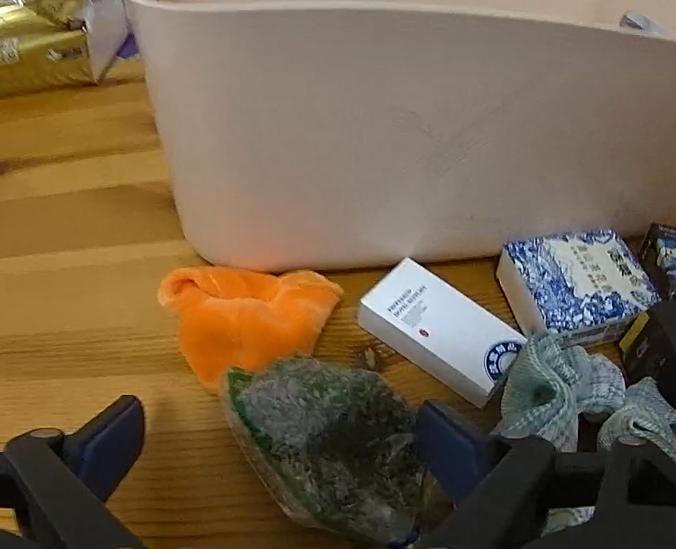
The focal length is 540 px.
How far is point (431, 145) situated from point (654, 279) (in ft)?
0.446

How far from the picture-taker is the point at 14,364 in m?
0.186

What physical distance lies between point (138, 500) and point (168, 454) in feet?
0.064

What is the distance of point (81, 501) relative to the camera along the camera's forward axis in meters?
0.070

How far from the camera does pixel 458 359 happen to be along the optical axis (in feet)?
0.607

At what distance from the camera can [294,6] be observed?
0.129 metres

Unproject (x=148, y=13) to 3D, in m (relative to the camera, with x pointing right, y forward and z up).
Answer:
(-0.053, 0.135, 0.076)

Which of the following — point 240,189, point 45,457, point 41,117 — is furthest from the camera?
point 41,117

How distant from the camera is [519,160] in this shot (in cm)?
18.5

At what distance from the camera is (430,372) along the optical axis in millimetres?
194

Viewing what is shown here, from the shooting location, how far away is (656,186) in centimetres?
21.7

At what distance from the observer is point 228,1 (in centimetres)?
29.8

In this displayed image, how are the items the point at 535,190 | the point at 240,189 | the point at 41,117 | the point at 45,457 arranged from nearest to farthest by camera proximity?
the point at 45,457 → the point at 240,189 → the point at 535,190 → the point at 41,117

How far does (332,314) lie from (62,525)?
0.157 m

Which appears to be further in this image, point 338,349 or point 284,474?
point 338,349

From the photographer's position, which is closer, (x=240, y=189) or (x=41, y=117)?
(x=240, y=189)

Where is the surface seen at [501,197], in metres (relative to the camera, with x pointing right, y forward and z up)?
(0.063, 0.199, 0.029)

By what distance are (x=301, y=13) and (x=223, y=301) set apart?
9.9cm

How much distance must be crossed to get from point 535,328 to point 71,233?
0.703 ft

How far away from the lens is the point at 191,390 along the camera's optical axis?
18.6 centimetres

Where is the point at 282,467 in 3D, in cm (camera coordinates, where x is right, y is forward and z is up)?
(-1.5, 14.4, -5.4)

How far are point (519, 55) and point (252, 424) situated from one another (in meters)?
0.137

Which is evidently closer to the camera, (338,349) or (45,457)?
(45,457)
